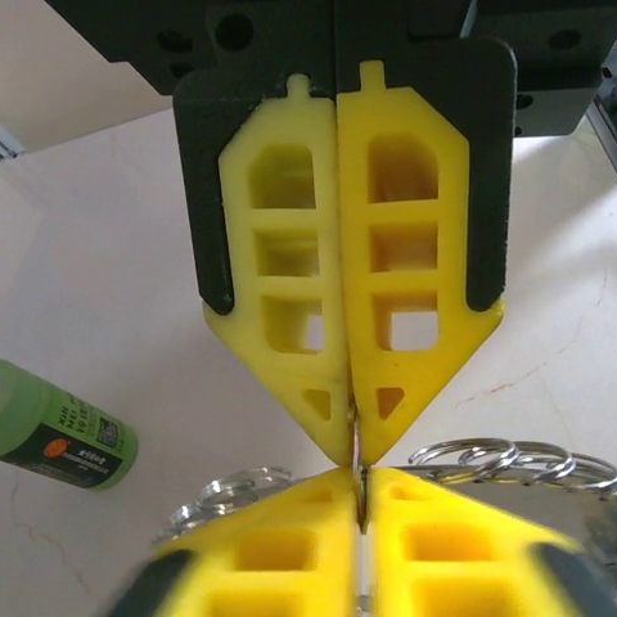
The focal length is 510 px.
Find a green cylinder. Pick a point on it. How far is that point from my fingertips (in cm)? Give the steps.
Where the fingertips would meet: pixel (365, 495), depth ≈ 9.4 cm
Green cylinder: pixel (5, 414), depth ≈ 26.9 cm
Ahead = object depth - fingertip depth = 26.9 - 9.4 = 17.5 cm
Right of the fingertips ≈ -19.0 cm
Down from the fingertips ≈ 2.3 cm
Straight-line distance = sqrt(ahead^2 + right^2 + down^2) = sqrt(17.5^2 + (-19.0)^2 + 2.3^2) = 25.9 cm
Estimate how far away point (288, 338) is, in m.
0.089
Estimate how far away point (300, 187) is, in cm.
8.5
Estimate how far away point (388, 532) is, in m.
0.068
